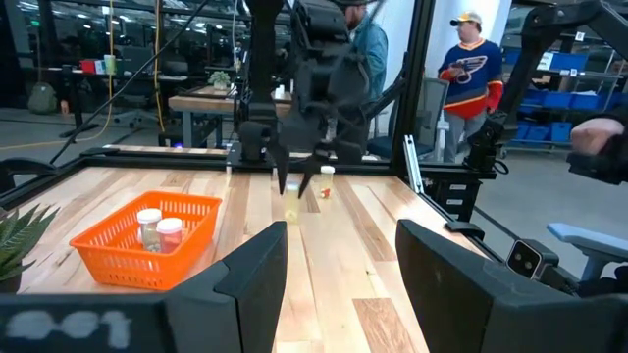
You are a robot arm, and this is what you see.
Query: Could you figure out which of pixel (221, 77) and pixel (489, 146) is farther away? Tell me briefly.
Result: Pixel (221, 77) is further away.
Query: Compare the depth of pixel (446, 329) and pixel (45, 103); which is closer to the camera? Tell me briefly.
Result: Pixel (446, 329) is closest.
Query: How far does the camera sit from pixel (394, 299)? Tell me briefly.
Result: Roughly 36.5 cm from the viewpoint.
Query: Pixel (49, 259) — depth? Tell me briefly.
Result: 37.8 cm from the camera.
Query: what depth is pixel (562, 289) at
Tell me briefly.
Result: 36.8 cm or so.
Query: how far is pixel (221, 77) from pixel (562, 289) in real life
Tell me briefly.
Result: About 291.8 cm.
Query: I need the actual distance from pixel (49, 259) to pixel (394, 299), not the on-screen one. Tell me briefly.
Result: roughly 41.4 cm
